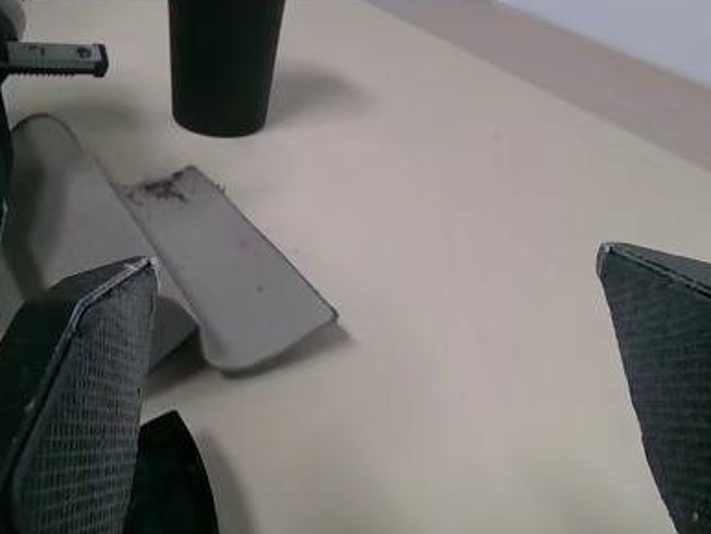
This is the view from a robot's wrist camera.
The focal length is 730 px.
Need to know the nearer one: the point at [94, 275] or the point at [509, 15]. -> The point at [94, 275]
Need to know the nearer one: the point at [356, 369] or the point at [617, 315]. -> The point at [617, 315]
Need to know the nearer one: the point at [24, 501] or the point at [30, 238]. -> The point at [24, 501]
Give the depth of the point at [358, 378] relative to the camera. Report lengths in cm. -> 28.2 cm
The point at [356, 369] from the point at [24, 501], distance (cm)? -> 23.1 cm
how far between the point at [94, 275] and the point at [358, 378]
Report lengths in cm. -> 19.7 cm
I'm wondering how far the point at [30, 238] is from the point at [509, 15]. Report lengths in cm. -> 70.1 cm
